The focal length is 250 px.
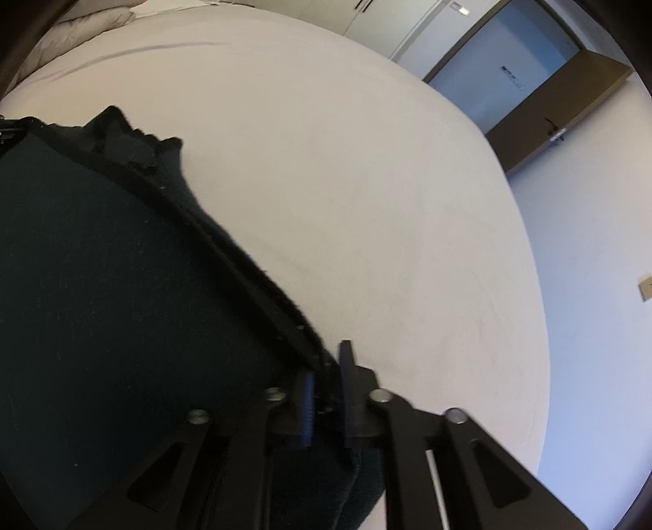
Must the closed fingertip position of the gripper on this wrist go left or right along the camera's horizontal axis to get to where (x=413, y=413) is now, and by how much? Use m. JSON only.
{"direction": "right", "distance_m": 0.026}

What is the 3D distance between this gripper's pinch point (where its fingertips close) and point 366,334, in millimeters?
26

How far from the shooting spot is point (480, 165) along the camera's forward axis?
418 mm

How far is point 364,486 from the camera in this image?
0.316 ft

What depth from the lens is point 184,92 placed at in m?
0.167

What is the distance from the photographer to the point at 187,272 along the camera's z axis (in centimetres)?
11.3

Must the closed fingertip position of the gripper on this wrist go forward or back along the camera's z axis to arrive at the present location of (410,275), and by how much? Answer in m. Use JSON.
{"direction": "forward", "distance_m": 0.049}

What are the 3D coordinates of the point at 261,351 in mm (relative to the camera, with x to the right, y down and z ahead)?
(-32, 34, 114)

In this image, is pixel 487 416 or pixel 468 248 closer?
pixel 487 416

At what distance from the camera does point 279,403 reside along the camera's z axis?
7.5 centimetres

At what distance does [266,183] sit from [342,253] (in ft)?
0.233

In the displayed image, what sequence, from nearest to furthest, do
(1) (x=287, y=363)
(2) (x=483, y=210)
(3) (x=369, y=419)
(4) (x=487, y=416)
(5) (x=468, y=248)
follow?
(3) (x=369, y=419), (1) (x=287, y=363), (4) (x=487, y=416), (5) (x=468, y=248), (2) (x=483, y=210)

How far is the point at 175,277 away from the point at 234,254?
0.034m

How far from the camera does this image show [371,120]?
0.277 meters

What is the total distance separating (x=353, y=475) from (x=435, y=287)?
146 mm

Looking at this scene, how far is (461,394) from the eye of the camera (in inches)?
6.02

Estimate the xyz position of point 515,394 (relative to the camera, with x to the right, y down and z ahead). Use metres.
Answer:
(0.186, 0.114, 0.179)

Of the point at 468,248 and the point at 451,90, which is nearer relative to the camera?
the point at 468,248

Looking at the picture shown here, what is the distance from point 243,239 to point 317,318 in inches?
2.40

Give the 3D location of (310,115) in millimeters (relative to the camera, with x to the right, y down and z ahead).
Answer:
(-19, -172, 221)

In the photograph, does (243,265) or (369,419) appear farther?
(243,265)

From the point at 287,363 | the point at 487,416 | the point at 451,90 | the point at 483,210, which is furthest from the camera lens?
the point at 451,90

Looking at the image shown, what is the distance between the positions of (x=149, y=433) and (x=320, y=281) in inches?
4.88

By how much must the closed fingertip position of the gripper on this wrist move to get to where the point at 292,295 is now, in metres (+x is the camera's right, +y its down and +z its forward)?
(-0.021, -0.028, 0.005)

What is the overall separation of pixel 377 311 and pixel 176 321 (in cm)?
11.5

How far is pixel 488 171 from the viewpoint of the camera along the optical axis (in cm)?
43.1

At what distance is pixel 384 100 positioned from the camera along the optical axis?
0.346 meters
